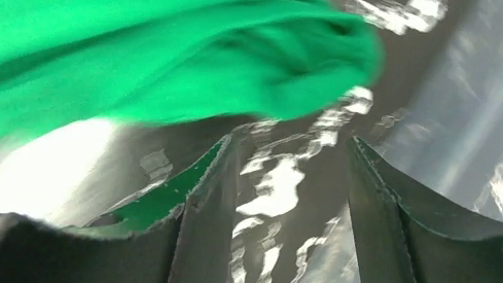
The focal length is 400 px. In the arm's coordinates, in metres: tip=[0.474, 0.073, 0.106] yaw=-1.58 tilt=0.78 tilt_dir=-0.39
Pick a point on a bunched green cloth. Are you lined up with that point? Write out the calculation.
Bunched green cloth: at (168, 18)
Going straight down, the gripper lands at: (246, 110)
Offset right in the picture ~ -0.038 m
Offset up in the picture ~ 0.048 m
Picture right, in the arm's axes = (cos(yaw), sin(yaw)) = (cos(-1.58), sin(-1.58)) = (-0.009, -1.000)
Picture up, in the arm's axes = (-sin(yaw), cos(yaw)) = (1.000, -0.009)
Move = offset right * picture right + offset up * picture up = -0.038 * (-0.009, -1.000) + 0.048 * (1.000, -0.009) = (0.048, 0.038) m
Target = tip + move = (0.474, 0.073) + (0.048, 0.038) = (0.522, 0.111) m
Distance to move = sqrt(0.048**2 + 0.038**2) = 0.061 m
Lined up (within 0.02 m)? 0.061 >= 0.02, so no
